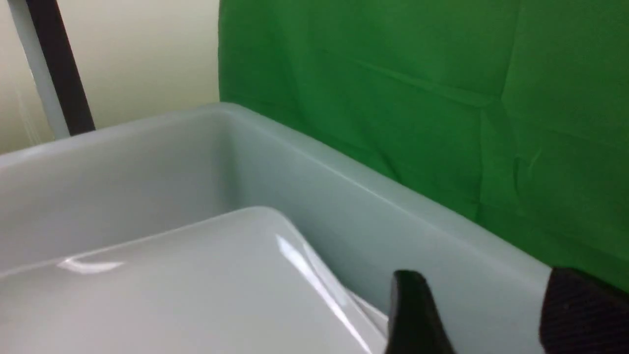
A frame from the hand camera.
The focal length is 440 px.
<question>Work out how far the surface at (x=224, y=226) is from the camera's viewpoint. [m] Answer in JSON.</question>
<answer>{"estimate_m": 0.381}</answer>
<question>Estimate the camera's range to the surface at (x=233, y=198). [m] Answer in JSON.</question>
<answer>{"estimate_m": 0.470}</answer>
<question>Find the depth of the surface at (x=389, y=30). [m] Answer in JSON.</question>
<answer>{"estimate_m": 0.318}</answer>
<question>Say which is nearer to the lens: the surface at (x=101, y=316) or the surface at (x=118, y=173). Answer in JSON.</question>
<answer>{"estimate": "surface at (x=101, y=316)"}</answer>
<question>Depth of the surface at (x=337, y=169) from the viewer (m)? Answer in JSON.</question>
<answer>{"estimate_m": 0.342}</answer>
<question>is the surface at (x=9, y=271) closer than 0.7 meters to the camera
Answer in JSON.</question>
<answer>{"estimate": true}</answer>
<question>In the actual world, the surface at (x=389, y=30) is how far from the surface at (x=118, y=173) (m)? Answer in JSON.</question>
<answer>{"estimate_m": 0.256}</answer>
